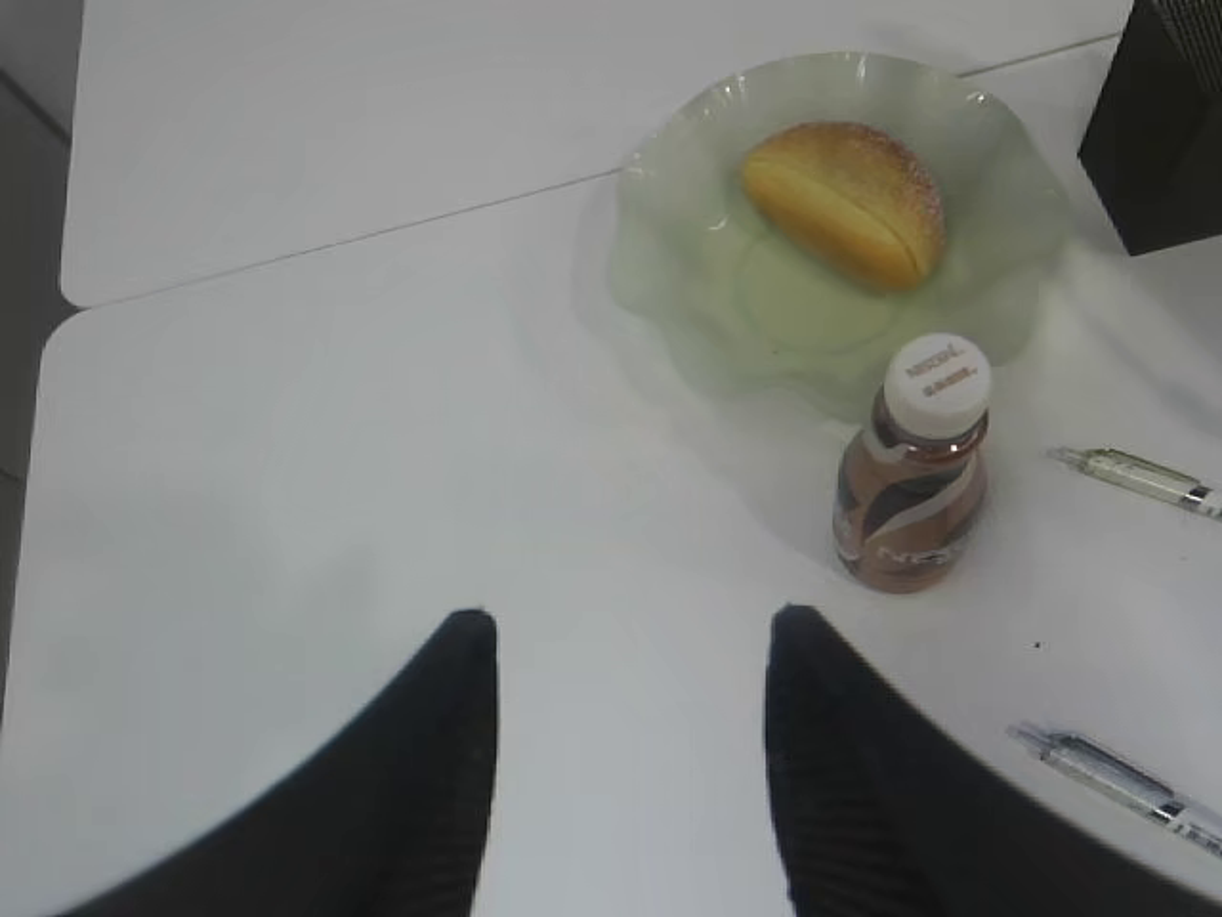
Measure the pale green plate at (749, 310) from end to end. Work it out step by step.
True size ≈ 21.5 cm
Edge pixels: (620, 177), (1040, 278)
Size in the image = sqrt((1040 - 620)^2 + (278 - 177)^2) = 432 px
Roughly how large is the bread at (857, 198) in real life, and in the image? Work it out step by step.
True size ≈ 10.9 cm
Edge pixels: (764, 142), (942, 249)
Size in the image = sqrt((942 - 764)^2 + (249 - 142)^2) = 208 px
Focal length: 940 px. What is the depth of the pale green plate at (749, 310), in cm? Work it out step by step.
Depth = focal length * true size / size in the image = 940 * 21.5 / 432 = 46.8 cm
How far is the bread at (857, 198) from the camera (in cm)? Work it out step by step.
Depth = focal length * true size / size in the image = 940 * 10.9 / 208 = 49.3 cm
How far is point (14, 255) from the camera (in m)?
1.061
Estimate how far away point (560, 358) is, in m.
0.521
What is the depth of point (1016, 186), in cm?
47.2
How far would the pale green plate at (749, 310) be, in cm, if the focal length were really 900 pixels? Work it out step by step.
Depth = focal length * true size / size in the image = 900 * 21.5 / 432 = 44.8 cm
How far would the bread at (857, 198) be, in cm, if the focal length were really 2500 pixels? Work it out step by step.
Depth = focal length * true size / size in the image = 2500 * 10.9 / 208 = 131.0 cm
